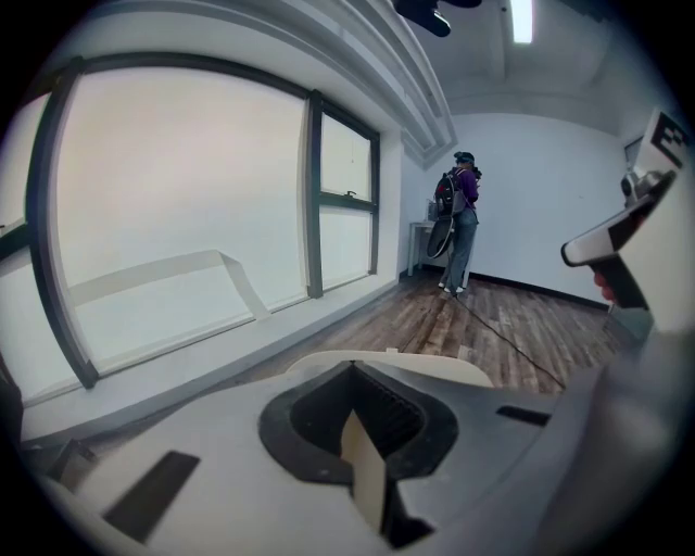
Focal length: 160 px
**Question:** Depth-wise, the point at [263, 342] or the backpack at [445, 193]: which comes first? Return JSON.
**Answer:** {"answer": "point at [263, 342]"}

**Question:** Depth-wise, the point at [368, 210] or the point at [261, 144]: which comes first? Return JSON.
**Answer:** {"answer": "point at [261, 144]"}

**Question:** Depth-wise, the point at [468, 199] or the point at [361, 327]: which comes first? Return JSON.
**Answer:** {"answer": "point at [361, 327]"}

